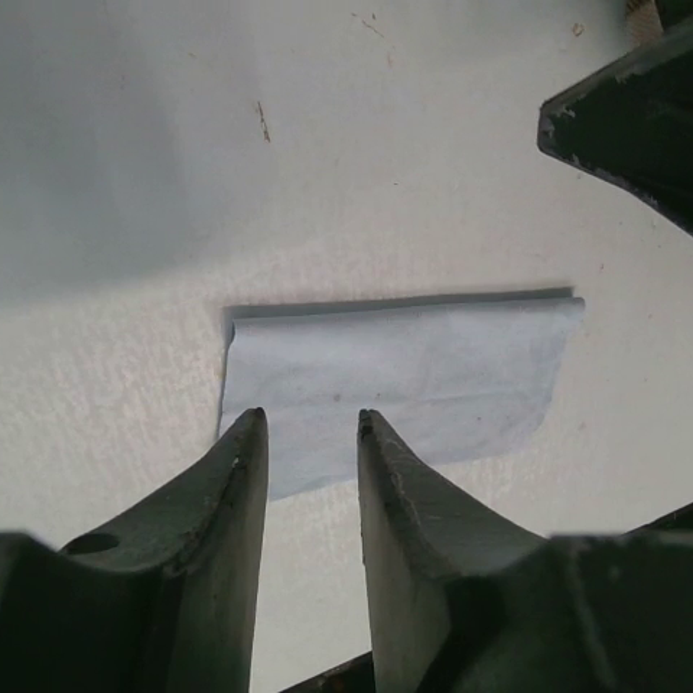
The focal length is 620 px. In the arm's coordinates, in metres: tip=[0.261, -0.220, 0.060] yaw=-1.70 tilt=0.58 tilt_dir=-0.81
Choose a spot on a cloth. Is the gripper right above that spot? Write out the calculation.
Cloth: at (448, 364)
Spot straight below the gripper: (249, 342)
Gap right in the picture ~ 0.074 m
Gap up in the picture ~ -0.022 m
Picture right, in the arm's axes = (cos(yaw), sin(yaw)) = (cos(-1.70), sin(-1.70)) = (-0.129, -0.992)
Picture up, in the arm's axes = (-sin(yaw), cos(yaw)) = (0.992, -0.129)
Move = gap right * picture right + gap up * picture up = 0.074 * (-0.129, -0.992) + (-0.022) * (0.992, -0.129) = (-0.031, -0.071) m
Target = tip + move = (0.261, -0.220) + (-0.031, -0.071) = (0.230, -0.291) m
Distance to move = sqrt((-0.031)**2 + (-0.071)**2) = 0.077 m
Lined up (within 0.02 m)? 0.077 >= 0.02, so no
